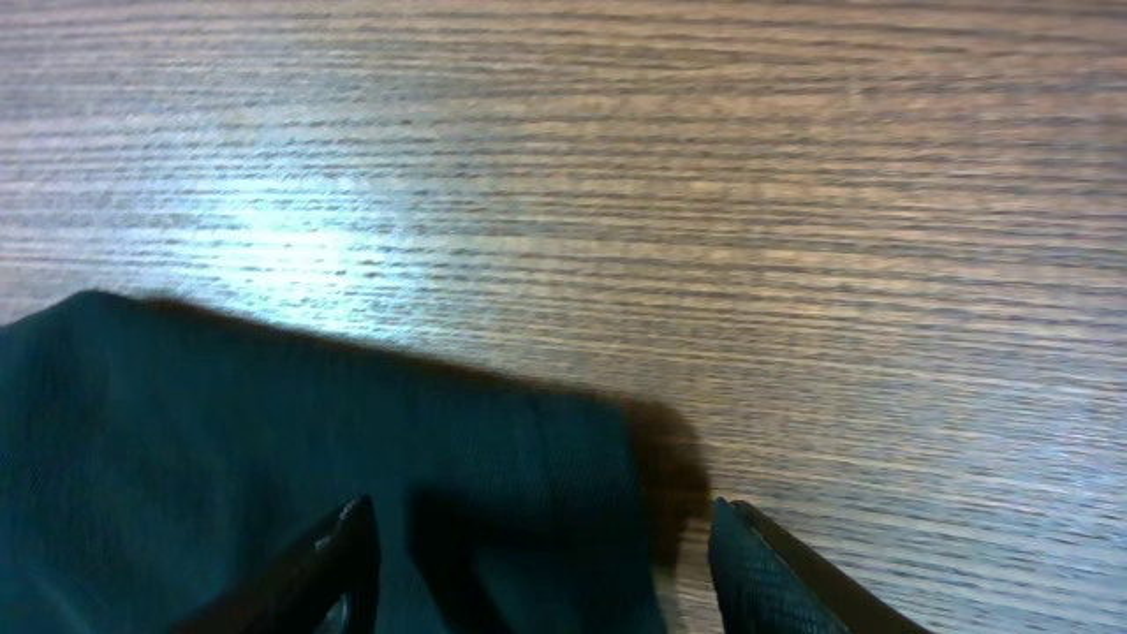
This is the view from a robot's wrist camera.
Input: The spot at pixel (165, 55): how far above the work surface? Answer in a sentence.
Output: It's 0.0 centimeters up.
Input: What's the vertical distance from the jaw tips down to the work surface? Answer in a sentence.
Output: I'd estimate 1.6 centimeters.
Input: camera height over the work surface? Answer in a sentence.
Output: It's 10.7 centimeters up.
